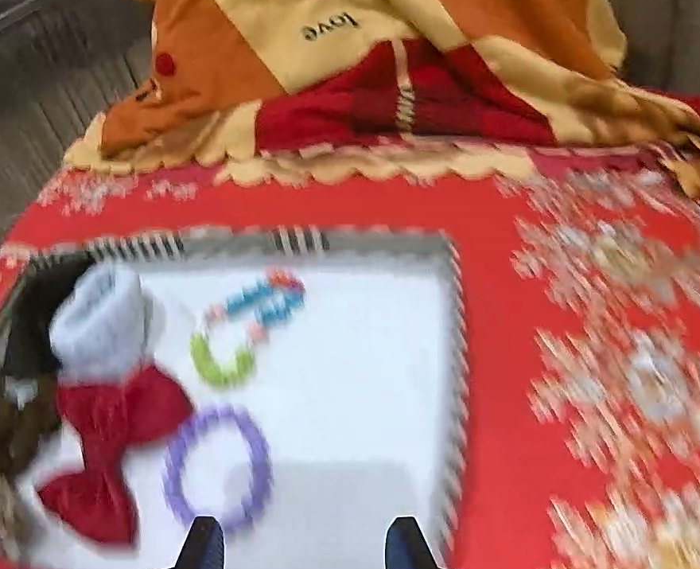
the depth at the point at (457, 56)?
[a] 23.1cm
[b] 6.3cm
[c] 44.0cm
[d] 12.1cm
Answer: c
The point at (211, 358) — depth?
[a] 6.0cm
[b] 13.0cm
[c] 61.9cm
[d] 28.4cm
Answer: d
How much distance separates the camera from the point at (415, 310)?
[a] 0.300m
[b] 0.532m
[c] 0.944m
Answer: a
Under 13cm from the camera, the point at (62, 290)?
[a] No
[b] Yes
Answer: a
